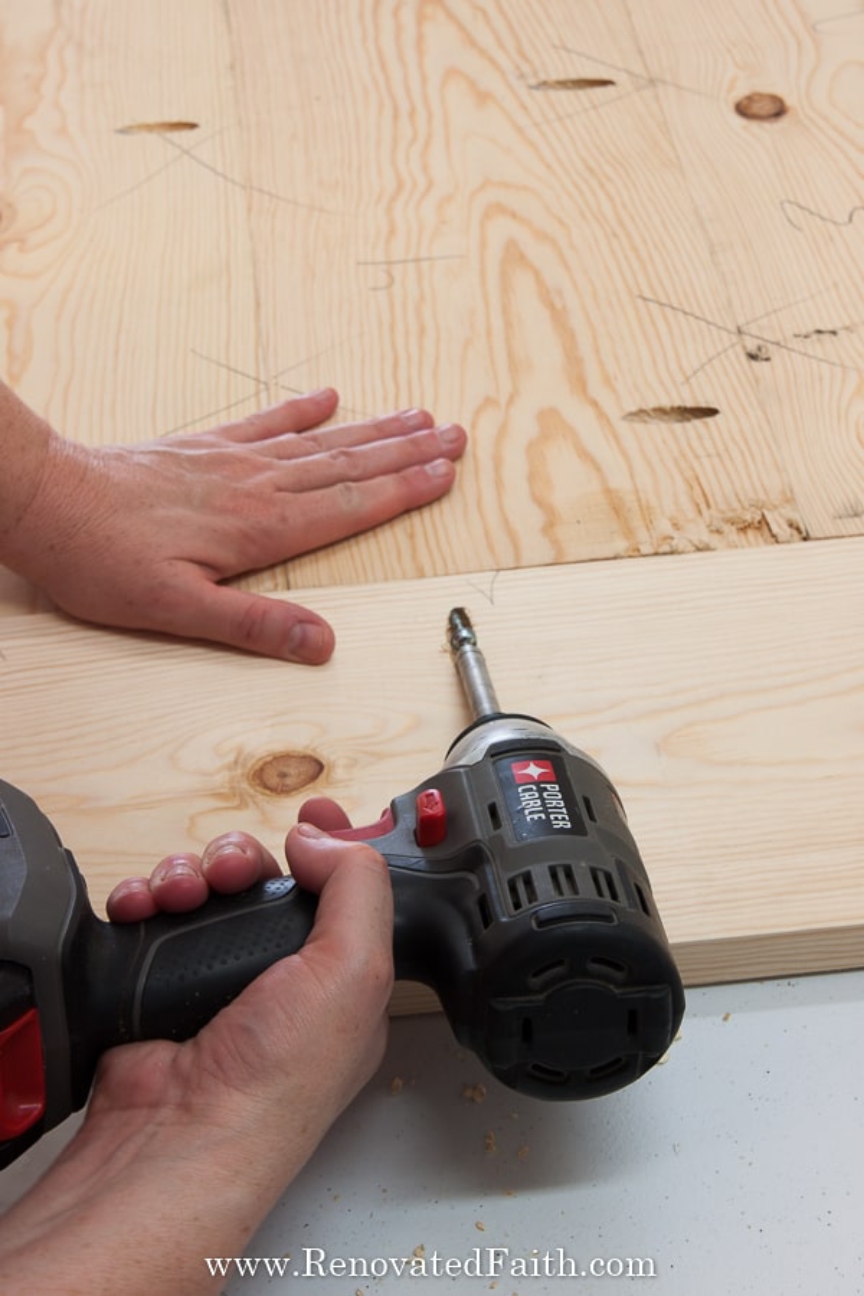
Q: What depth would a depth sensor at the camera report for the drill motor housing at (537, 916) in centimeters? Roughly is fine.
A: around 55 cm
Q: What depth would a depth sensor at the camera report for the black rubber grip at (185, 962) in centimeters? Roughly is fine.
A: around 57 cm
Q: What depth would a depth sensor at the camera report for the drill bit at (471, 666) in centimeters? Roughly is fine.
A: around 66 cm
Q: will need to grip the black rubber grip at (185, 962), how wide is it
In centimeters, please. Roughly is fine.
A: around 3 cm
Q: What's the grasp width for the drill motor housing at (537, 916) in centimeters? Roughly is fine.
A: around 8 cm
Q: What's the as-the-crow-flies distance from the black rubber grip at (185, 962) to the drill bit at (471, 666) in centimeters? Roughly is fine.
A: around 15 cm
